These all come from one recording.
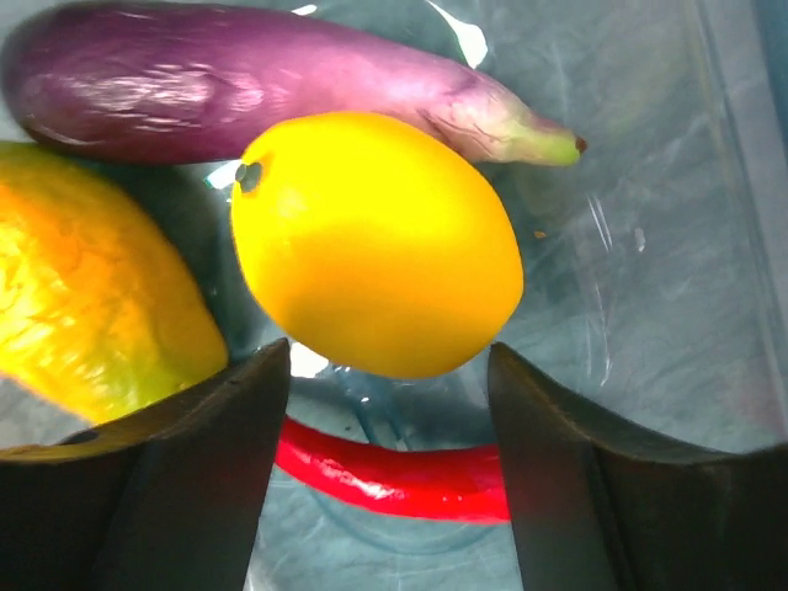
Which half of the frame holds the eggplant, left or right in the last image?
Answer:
Left.
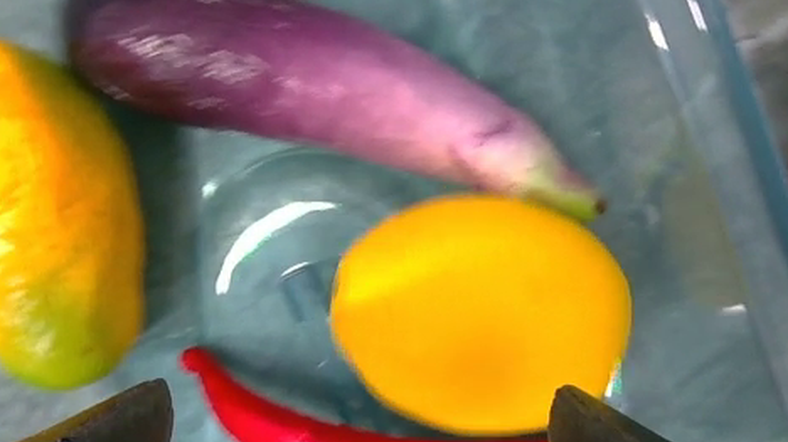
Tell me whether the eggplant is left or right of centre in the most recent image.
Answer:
Left.
